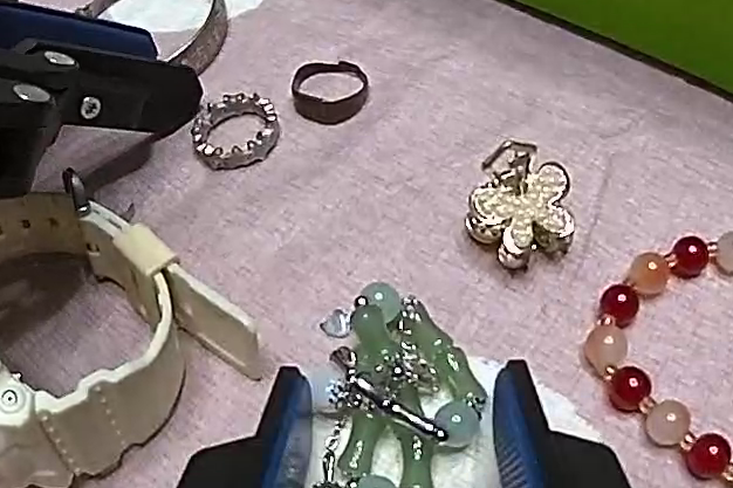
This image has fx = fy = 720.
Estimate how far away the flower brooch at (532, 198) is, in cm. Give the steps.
Real size ≈ 2.3 cm
Opposite edges: (487, 250), (562, 165)
Apparent size = √((562 − 487)² + (250 − 165)²) = 113 px
Depth = focal length × real size / apparent size = 720 × 2.3 / 113 = 14.7 cm
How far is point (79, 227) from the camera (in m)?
0.15
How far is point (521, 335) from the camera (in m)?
0.14
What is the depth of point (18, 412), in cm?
10.3
